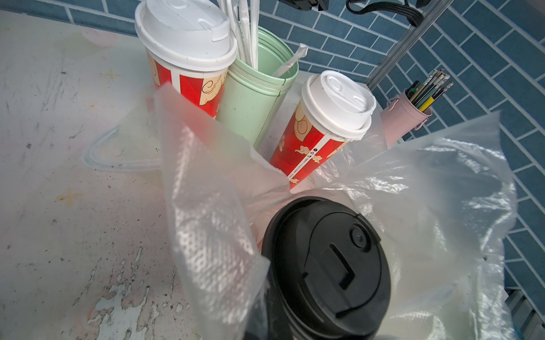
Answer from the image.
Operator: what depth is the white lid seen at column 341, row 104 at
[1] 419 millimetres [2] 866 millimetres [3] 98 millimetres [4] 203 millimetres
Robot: 4
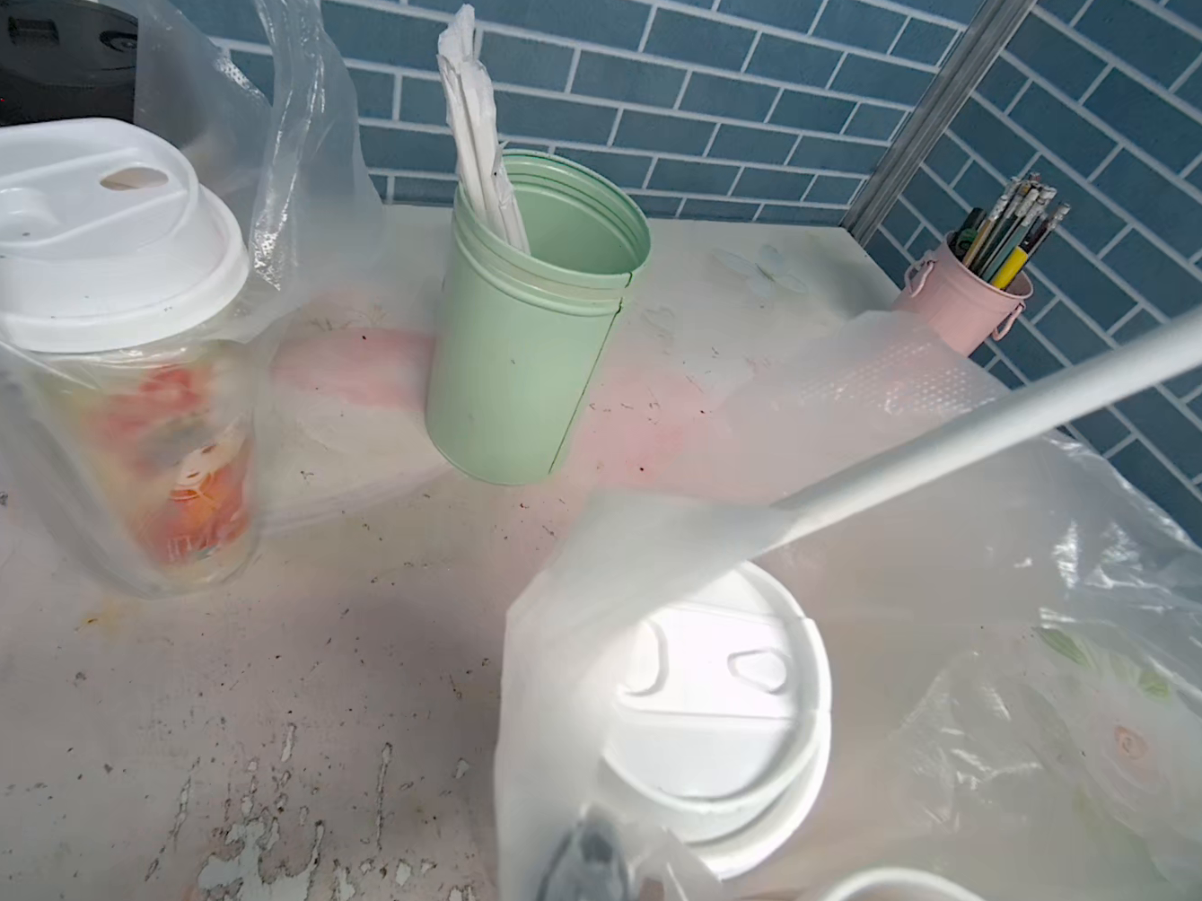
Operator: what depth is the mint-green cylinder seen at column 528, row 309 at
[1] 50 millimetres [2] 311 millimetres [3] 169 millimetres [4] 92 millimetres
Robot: 2
